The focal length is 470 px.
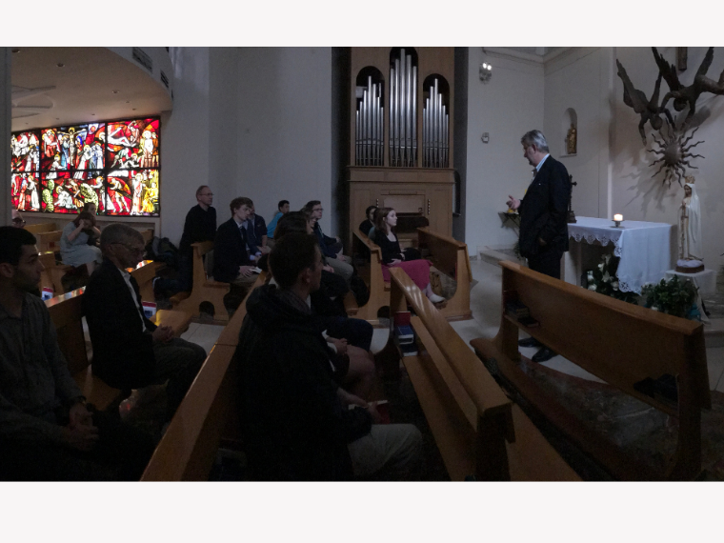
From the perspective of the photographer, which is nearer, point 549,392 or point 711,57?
point 549,392

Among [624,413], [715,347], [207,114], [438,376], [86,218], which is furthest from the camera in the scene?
[207,114]

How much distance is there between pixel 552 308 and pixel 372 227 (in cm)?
223

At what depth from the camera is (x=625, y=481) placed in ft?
4.36

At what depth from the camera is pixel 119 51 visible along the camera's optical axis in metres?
3.46

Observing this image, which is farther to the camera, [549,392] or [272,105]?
[272,105]

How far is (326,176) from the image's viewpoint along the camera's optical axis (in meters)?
3.45

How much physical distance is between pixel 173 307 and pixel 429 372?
7.40ft

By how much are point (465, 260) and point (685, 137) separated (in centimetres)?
305

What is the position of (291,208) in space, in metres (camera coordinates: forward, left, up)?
(3.44, 0.51, 0.46)

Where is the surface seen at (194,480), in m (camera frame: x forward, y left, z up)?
(1.03, 0.37, -0.46)

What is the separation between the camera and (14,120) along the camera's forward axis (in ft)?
7.89

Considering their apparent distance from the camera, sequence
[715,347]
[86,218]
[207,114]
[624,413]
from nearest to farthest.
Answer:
[624,413], [86,218], [715,347], [207,114]

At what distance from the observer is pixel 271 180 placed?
11.2ft

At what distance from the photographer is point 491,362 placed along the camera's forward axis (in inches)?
90.0

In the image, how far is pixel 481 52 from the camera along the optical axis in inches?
198

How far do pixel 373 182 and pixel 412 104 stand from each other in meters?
1.12

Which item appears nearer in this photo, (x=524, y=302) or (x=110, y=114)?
(x=524, y=302)

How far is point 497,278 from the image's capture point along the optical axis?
442 centimetres

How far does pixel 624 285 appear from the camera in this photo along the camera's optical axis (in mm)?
3435

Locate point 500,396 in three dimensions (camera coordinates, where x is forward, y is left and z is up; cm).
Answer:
(108, -31, -28)

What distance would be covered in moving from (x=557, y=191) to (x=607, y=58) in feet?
8.97

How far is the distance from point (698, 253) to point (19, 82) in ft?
18.2
